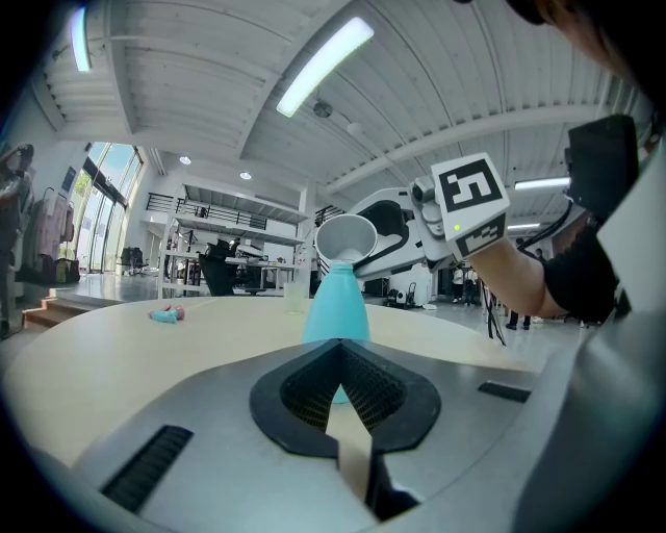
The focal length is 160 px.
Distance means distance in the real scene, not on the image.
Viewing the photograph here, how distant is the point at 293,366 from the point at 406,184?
12.235 ft

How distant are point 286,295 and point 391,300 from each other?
199.38 inches

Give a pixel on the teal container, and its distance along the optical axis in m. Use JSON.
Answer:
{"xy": [337, 307], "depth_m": 0.155}

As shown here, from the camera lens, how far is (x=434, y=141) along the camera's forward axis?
64.21 inches

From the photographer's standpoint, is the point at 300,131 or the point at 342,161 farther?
the point at 342,161

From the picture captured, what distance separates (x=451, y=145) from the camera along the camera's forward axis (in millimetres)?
1707

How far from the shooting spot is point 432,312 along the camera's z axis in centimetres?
398.8

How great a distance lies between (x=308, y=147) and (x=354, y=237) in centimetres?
279.3

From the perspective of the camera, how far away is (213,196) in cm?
176.1

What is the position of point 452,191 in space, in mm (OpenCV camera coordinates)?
(110, -71, 121)

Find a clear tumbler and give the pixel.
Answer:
(297,297)

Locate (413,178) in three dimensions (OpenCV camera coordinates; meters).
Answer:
(1.567, -1.747, 2.732)

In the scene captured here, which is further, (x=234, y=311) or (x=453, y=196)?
(x=234, y=311)

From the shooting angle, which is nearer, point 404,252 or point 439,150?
point 404,252

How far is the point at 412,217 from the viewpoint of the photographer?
180mm

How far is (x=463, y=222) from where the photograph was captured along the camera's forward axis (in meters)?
0.109

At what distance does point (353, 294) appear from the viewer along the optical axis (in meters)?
0.164

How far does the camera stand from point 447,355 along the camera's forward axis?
0.209 meters

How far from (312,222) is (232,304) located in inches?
96.32
